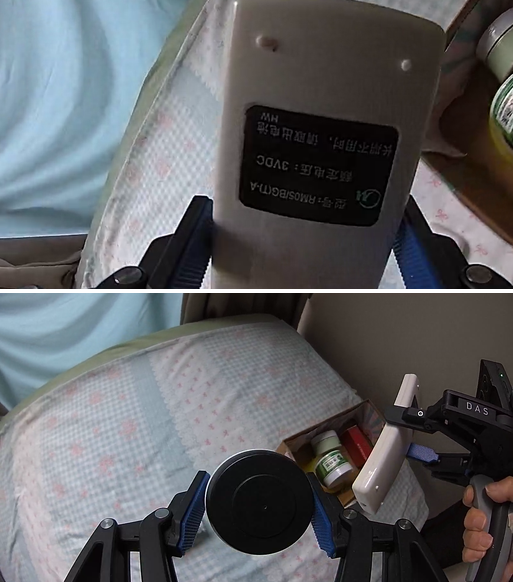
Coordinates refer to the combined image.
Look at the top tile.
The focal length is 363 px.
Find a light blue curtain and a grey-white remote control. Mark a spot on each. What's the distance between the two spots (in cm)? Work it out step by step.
Light blue curtain: at (22, 74), depth ≈ 75.8 cm
Grey-white remote control: at (316, 180), depth ≈ 9.3 cm
Difference in the image plane ≈ 75.6 cm
Depth difference = 75.8 − 9.3 = 66.5 cm
Straight-line distance = √(difference in the image plane² + depth difference²) = √(75.6² + 66.5²) = 100.7 cm
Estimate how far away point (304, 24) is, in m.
0.08
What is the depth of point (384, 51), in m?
0.08
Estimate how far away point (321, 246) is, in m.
0.10
